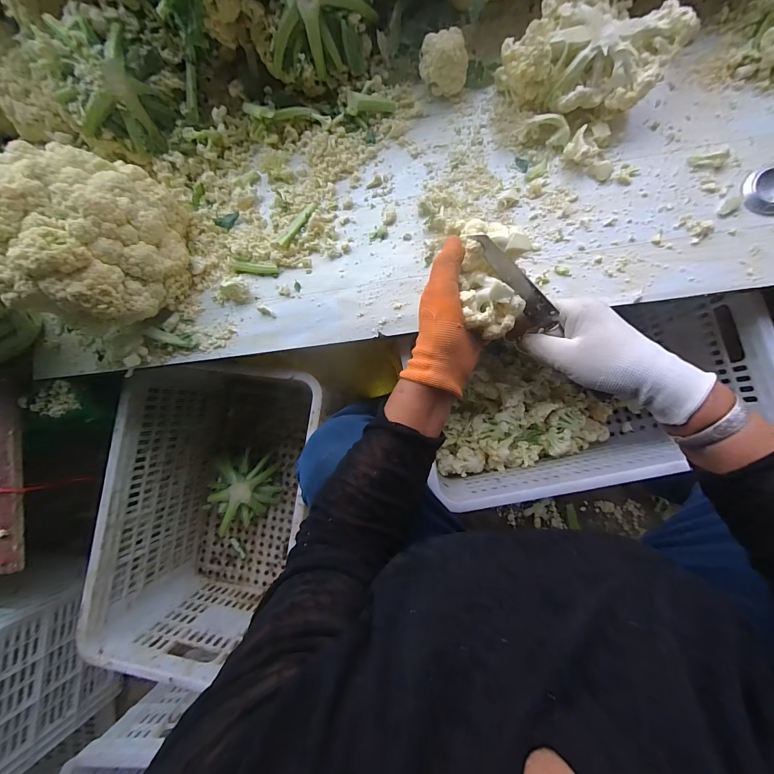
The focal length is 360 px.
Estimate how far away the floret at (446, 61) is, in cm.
49.8
